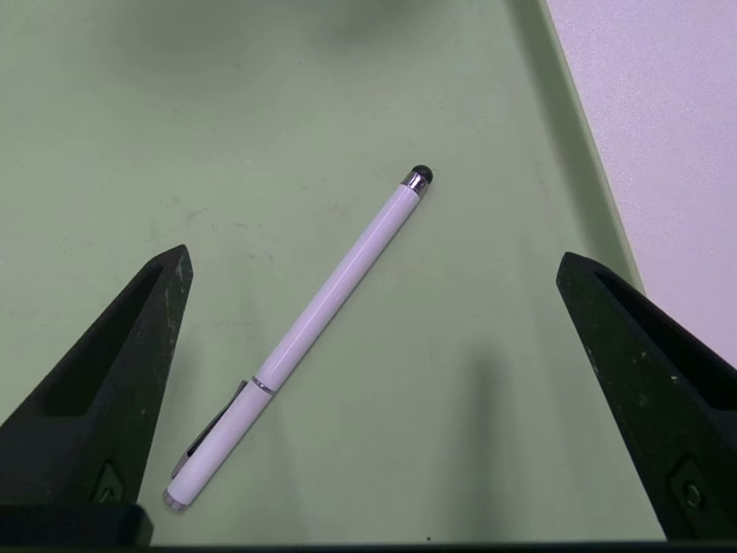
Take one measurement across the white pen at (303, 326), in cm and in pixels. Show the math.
Real size ≈ 14.0 cm
Edge pixels: (167, 505), (426, 167)
Size in the image = √((426 - 167)² + (505 - 167)²) = 426 px
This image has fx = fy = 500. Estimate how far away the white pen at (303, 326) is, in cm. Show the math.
Depth = focal length · real size / size in the image = 500 · 14.0 / 426 = 16.4 cm
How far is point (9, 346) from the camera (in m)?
0.172
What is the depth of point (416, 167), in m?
0.171
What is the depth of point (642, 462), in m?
0.090
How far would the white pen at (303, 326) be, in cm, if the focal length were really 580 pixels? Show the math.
Depth = focal length · real size / size in the image = 580 · 14.0 / 426 = 19.1 cm
